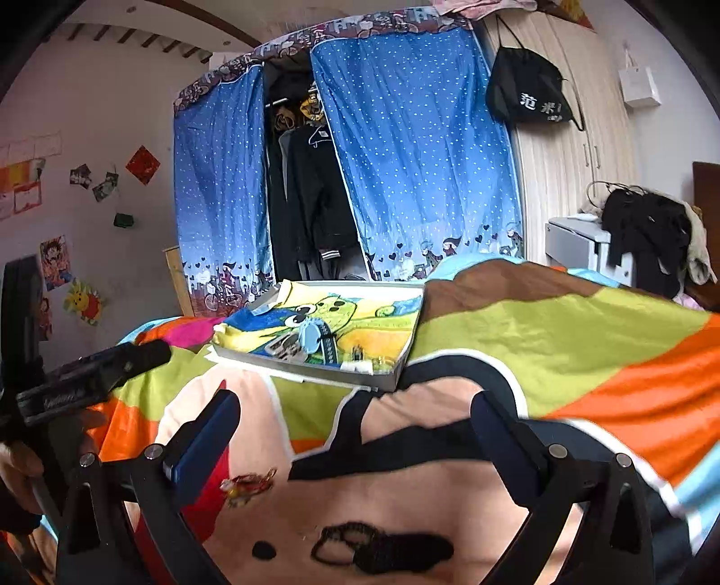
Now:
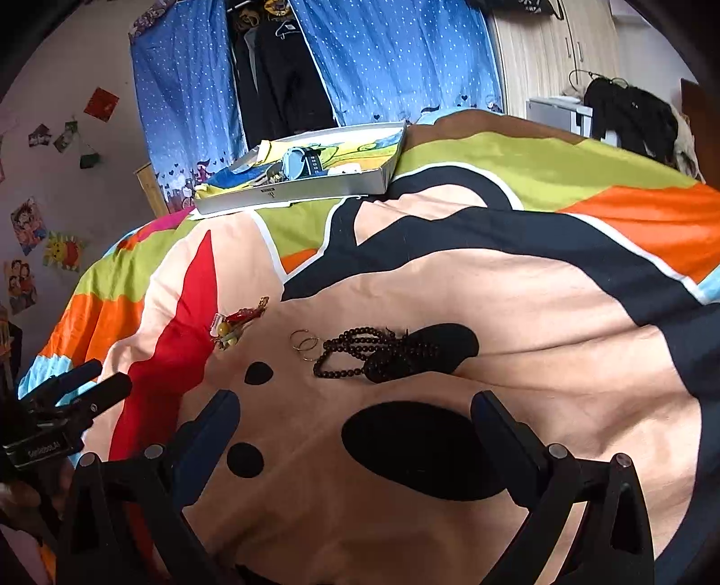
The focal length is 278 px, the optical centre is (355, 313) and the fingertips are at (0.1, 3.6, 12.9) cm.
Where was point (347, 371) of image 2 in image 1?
[340, 560]
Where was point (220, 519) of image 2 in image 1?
out of view
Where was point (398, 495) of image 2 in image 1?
out of view
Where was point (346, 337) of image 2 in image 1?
[341, 529]
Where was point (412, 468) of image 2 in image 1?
out of view
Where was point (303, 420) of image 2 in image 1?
out of view
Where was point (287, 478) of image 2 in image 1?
out of view
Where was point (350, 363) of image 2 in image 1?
[343, 552]
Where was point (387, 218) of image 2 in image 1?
[393, 424]
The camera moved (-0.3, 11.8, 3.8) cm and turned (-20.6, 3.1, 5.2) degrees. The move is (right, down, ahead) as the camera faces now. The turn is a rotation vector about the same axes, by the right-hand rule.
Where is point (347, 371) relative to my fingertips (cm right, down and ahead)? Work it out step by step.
Same point in image 1: (340, 560)
Lens distortion: too large to triangulate
Depth ≈ 24.0 cm
Right of the camera = (x - centre x) × depth / focal length = (347 - 355) × 24.0 / 278 = -0.7 cm
Down from the camera = (y - centre y) × depth / focal length = (371 - 313) × 24.0 / 278 = 5.0 cm
From the fingertips = (right, down, depth) - fingertips = (-0.7, 5.0, 24.0) - (0.1, 3.6, 12.9) = (-0.8, 1.4, 11.1) cm
Is that point where the fingertips would close? no
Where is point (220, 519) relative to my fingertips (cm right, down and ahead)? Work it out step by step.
Same point in image 1: out of view, so can't triangulate
Depth ≈ 13.1 cm
Right of the camera ≈ -9.1 cm
Down from the camera ≈ 13.9 cm
From the fingertips = (right, down, depth) - fingertips = (-9.1, 13.9, 13.1) - (0.1, 3.6, 12.9) = (-9.2, 10.3, 0.2) cm
Is that point where the fingertips would close? no
